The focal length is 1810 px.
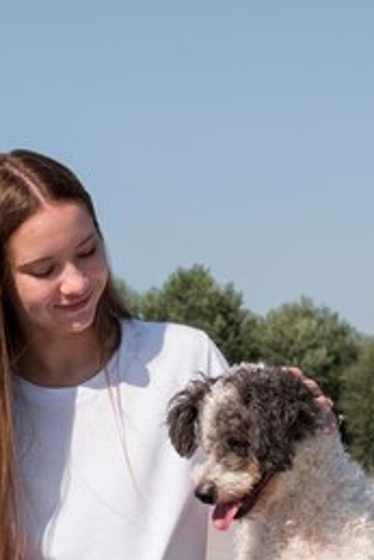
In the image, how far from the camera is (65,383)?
4.62 metres

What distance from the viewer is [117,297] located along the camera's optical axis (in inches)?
184

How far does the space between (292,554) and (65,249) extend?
935 millimetres

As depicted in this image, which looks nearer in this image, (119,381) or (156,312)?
(119,381)

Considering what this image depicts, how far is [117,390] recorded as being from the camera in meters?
4.60

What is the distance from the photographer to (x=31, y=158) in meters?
4.40

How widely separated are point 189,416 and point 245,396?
172 mm

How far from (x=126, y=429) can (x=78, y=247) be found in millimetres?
501

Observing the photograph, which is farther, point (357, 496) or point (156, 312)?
point (156, 312)

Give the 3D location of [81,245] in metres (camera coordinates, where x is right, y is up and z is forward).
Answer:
(-0.26, 0.08, 4.37)

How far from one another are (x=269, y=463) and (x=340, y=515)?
0.28 meters

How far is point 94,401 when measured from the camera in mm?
4578

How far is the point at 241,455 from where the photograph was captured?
14.0 feet

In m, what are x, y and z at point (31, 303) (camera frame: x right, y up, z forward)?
(-0.38, -0.06, 4.40)

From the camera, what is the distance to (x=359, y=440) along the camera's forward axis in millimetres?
60198

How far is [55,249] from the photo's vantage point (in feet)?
14.2

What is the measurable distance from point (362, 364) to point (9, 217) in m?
57.2

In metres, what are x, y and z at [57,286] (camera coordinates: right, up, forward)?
(-0.31, -0.02, 4.37)

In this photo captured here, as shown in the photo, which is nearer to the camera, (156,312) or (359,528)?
(359,528)

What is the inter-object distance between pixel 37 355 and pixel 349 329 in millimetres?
55207

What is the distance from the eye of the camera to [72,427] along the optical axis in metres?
4.55
